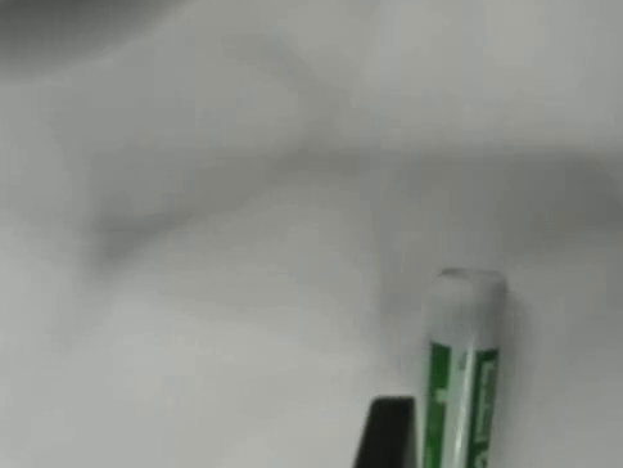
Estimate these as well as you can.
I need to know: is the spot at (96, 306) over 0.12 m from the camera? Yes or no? Yes.
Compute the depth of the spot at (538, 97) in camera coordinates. 0.246 m.
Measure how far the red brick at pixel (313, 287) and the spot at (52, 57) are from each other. Not in view.
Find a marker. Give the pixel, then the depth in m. (460, 427), 0.246 m
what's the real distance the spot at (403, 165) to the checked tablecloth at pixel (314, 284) Checked tablecloth not visible.
